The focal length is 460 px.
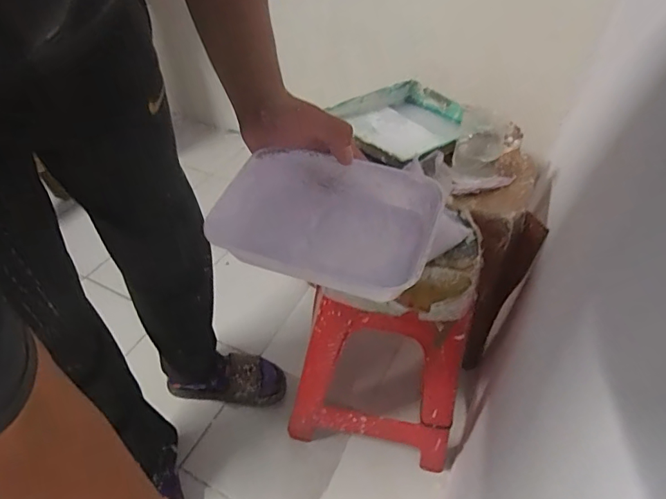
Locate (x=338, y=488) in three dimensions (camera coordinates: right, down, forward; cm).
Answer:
(1.1, 52.2, 100.8)

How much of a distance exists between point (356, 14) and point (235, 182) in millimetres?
2230

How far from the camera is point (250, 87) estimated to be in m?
0.44

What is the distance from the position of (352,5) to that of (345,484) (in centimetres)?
217.2

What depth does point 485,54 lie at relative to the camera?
7.209 feet

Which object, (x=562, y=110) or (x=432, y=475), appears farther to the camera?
(x=562, y=110)

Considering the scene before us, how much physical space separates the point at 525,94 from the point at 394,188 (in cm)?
193.3

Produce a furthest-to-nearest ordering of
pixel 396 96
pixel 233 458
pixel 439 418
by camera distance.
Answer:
1. pixel 396 96
2. pixel 233 458
3. pixel 439 418

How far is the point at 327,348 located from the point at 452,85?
1.85m

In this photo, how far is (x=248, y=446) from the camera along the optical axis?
1051 mm

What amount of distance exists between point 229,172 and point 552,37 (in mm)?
1540

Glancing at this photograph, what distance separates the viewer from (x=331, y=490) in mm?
1002

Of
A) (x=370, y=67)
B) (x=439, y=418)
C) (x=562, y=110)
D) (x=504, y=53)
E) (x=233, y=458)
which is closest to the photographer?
(x=439, y=418)

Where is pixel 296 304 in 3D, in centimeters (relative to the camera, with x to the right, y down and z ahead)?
(-10.5, 15.7, 131.9)

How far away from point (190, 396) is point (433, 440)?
58.3cm

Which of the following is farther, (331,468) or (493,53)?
(493,53)

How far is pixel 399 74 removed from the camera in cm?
234.1

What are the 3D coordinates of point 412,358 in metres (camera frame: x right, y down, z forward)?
(0.197, 0.270, 1.140)

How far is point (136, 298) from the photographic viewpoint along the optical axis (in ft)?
3.00

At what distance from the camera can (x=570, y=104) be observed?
1943 mm

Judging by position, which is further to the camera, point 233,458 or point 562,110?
point 562,110

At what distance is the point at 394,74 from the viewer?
2368 millimetres

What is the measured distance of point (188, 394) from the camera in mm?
1124
